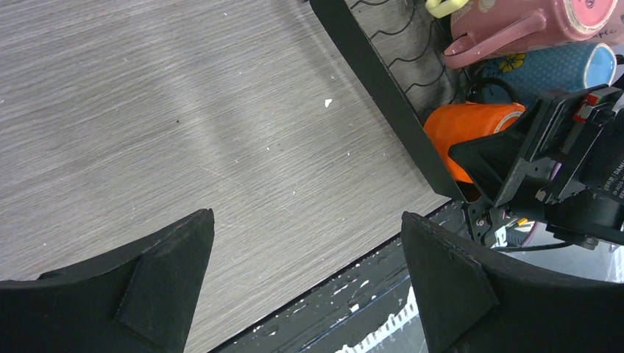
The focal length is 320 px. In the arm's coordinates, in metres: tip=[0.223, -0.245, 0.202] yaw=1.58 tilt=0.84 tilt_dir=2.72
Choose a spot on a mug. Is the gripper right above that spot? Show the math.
Mug: pixel (499, 27)
Going straight down, the gripper lands at: (232, 174)
Gap right in the image ≈ 0.245 m
Gap up in the image ≈ 0.144 m
Image right, in the arm's axes = (cos(yaw), sin(yaw)) = (cos(1.58), sin(1.58)) = (-0.009, 1.000)
Image up, in the arm's axes = (-sin(yaw), cos(yaw)) = (-1.000, -0.009)
Move = gap right * image right + gap up * image up = 0.245 * (-0.009, 1.000) + 0.144 * (-1.000, -0.009) = (-0.146, 0.244) m
Goal = tip + move = (0.223, -0.245) + (-0.146, 0.244) = (0.077, -0.001) m
Distance to move = sqrt((-0.146)^2 + 0.244^2) = 0.284 m
Lined up (within 0.02 m)? 0.284 >= 0.02, so no
